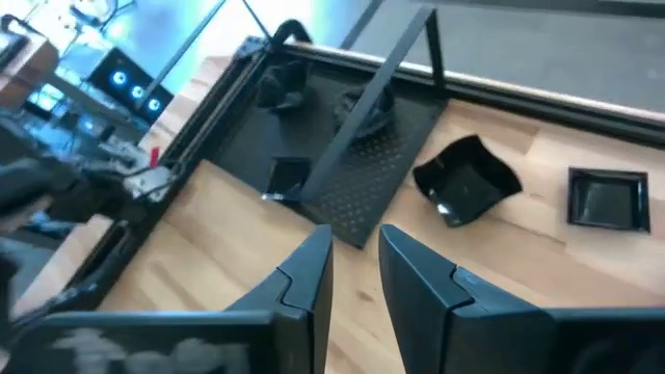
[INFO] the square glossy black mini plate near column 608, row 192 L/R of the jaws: right
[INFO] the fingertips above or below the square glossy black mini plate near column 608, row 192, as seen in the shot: below
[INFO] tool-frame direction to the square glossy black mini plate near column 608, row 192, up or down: down
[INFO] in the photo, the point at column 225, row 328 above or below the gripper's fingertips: below
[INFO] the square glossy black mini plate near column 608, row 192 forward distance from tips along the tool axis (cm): 20.8
